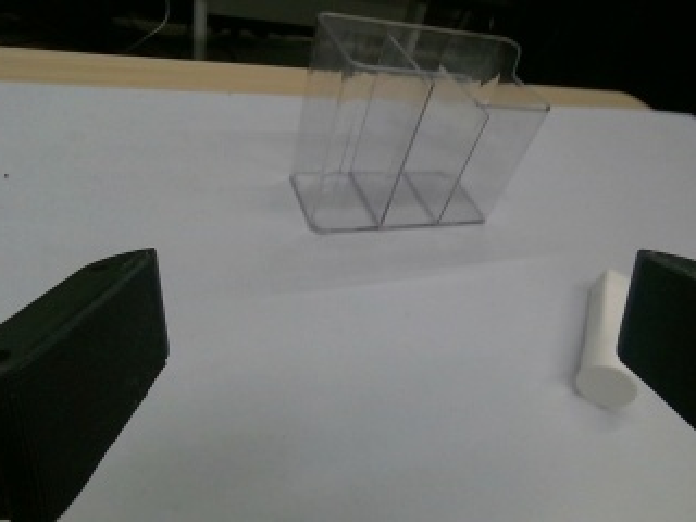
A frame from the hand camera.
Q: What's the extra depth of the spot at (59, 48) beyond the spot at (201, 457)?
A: 1271 mm
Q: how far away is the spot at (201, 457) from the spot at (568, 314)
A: 209 mm
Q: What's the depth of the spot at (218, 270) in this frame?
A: 233 mm
